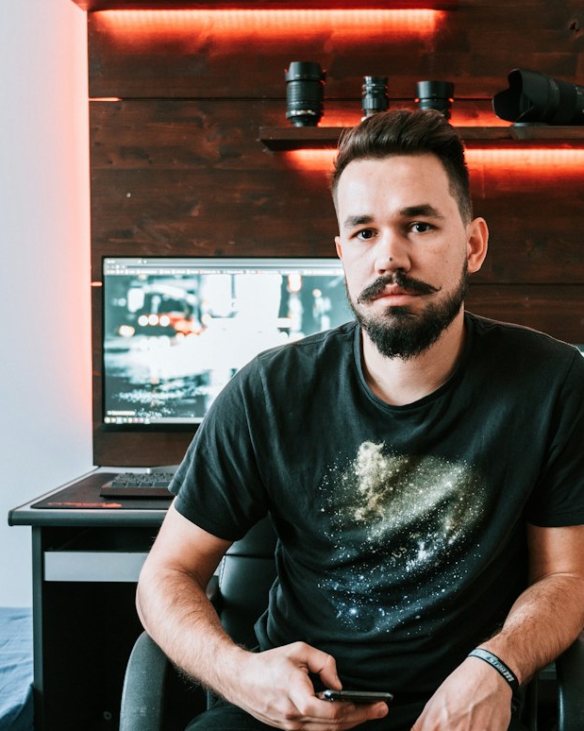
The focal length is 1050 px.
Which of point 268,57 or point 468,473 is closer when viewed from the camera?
point 468,473

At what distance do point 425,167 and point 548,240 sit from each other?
45.3 inches

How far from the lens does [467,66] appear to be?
259cm

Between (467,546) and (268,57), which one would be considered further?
(268,57)

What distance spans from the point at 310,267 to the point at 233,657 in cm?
134

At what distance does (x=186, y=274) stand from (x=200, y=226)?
0.13 meters

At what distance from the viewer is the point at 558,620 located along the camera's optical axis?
1.41 metres

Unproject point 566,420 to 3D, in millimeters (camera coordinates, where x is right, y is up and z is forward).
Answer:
(398, -80, 1506)

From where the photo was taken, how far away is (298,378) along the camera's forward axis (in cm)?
159

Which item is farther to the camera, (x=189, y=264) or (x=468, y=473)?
(x=189, y=264)

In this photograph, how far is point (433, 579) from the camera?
4.79 feet

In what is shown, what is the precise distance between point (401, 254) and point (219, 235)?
1.21 m

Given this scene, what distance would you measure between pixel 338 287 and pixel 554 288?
0.53m

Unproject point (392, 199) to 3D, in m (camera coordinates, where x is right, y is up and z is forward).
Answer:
(0.14, 0.23, 1.49)

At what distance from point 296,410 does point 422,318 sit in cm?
23

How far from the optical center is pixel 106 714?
2460mm

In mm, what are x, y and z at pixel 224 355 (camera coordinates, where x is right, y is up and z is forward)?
(-165, 23, 2583)

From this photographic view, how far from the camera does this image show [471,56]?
2585mm

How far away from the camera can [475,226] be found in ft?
5.26

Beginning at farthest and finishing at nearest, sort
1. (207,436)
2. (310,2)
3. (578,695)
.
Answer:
(310,2)
(207,436)
(578,695)

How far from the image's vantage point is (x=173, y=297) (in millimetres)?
2599

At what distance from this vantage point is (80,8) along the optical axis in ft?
8.74

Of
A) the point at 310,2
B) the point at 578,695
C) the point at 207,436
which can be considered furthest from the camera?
the point at 310,2
